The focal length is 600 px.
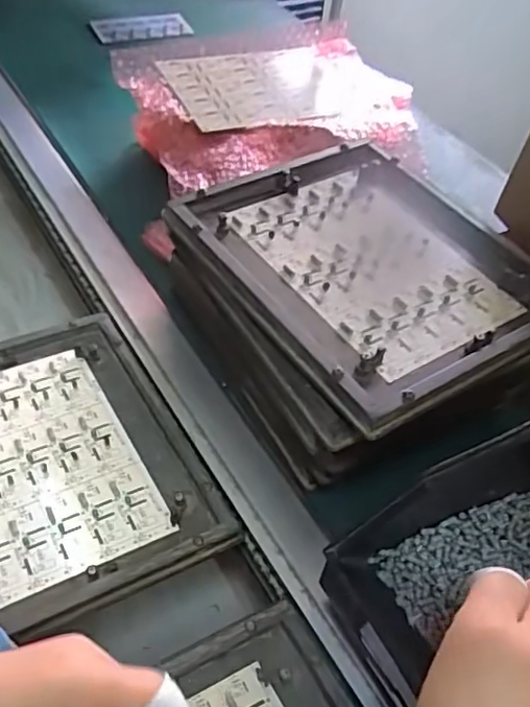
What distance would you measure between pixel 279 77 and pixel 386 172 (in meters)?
0.232

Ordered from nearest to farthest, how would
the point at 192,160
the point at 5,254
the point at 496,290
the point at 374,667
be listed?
the point at 374,667 → the point at 496,290 → the point at 192,160 → the point at 5,254

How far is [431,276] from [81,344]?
0.922 feet

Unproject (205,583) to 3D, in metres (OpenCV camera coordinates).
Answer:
(-0.050, 0.193, 0.468)

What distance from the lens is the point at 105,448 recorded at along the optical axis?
43.8 cm

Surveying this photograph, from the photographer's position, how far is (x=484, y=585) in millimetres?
251

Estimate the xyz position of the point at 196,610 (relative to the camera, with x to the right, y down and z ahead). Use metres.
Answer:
(-0.056, 0.212, 0.456)

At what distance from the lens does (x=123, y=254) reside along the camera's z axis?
1.942 ft

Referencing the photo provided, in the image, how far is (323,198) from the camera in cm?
50.3

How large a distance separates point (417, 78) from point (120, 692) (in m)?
1.874

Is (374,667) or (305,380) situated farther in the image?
(305,380)

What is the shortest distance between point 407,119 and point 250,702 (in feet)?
1.885

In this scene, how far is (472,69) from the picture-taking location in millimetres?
1837

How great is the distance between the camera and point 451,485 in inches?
14.94

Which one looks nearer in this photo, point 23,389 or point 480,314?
point 480,314

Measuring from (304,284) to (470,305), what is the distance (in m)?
0.115

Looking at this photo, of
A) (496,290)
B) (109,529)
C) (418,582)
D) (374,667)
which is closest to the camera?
(374,667)

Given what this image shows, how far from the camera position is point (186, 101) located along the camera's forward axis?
0.654 m

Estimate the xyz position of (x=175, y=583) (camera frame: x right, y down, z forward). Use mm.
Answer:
(-74, 190, 461)

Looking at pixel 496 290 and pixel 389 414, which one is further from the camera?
pixel 496 290

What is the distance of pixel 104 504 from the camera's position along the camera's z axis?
1.314ft

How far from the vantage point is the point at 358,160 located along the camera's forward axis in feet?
1.752

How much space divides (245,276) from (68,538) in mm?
214
